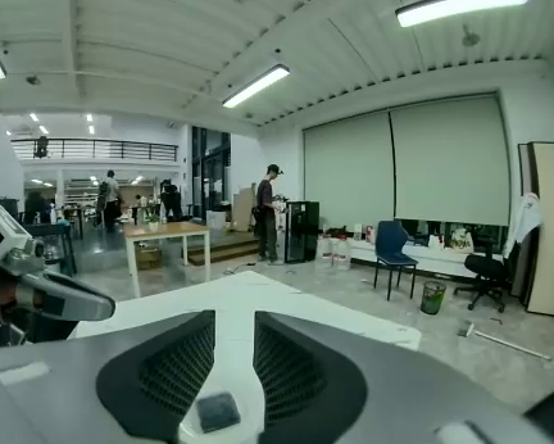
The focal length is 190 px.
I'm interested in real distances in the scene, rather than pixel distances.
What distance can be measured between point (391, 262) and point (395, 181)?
162.9 centimetres

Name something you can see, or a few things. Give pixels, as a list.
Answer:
- plate (191, 438)

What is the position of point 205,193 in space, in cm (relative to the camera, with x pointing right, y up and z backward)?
(-202.1, 83.6, -523.4)

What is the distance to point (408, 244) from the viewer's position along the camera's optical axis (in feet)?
9.355

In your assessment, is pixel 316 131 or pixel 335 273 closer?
pixel 335 273

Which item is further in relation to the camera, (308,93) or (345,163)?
(345,163)

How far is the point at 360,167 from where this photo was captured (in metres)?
3.403

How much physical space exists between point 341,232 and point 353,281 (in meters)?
1.226

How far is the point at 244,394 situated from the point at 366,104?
3.821 metres

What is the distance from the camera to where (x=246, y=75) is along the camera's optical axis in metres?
2.387

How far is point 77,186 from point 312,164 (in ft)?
19.930

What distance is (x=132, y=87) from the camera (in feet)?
6.872

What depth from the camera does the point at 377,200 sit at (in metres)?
3.287

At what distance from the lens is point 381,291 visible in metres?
2.268

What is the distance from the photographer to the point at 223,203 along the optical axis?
18.118 ft

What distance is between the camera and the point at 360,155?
337.6 centimetres

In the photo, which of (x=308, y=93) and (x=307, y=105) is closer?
(x=308, y=93)

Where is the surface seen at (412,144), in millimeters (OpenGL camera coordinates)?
(2199, 1198, -2761)
